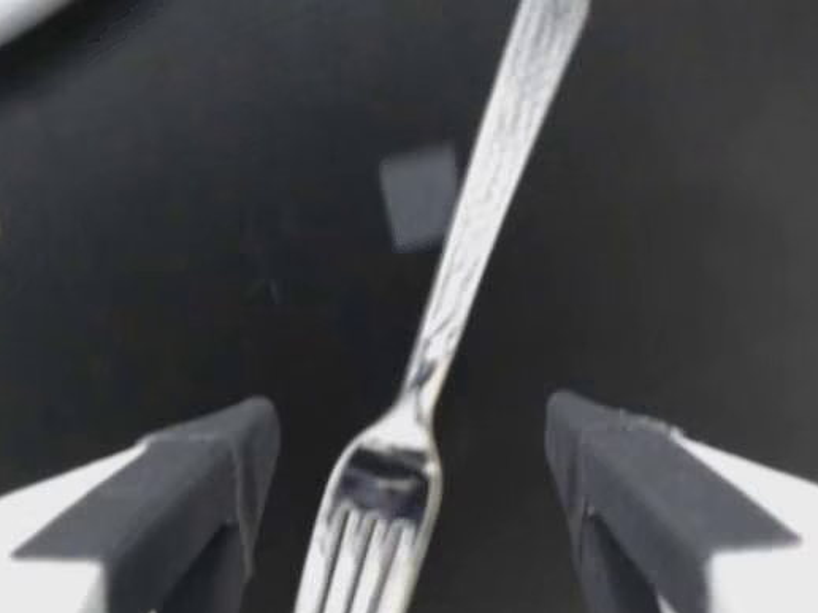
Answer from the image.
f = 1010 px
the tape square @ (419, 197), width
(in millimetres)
18
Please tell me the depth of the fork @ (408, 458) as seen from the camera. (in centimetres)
24.9
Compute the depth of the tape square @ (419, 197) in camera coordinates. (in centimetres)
24.7
